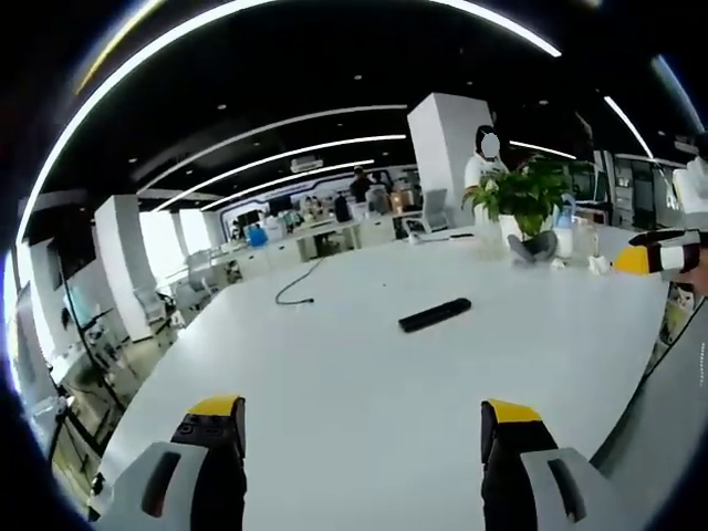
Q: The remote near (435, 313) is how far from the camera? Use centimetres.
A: 42.8cm.
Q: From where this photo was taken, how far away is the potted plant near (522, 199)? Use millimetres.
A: 569mm.
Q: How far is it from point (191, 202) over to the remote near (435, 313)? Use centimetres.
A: 644.7cm.
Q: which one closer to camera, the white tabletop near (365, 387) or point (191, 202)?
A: The white tabletop near (365, 387).
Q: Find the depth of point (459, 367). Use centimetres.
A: 29.5cm.
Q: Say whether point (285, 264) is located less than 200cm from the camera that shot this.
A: No.
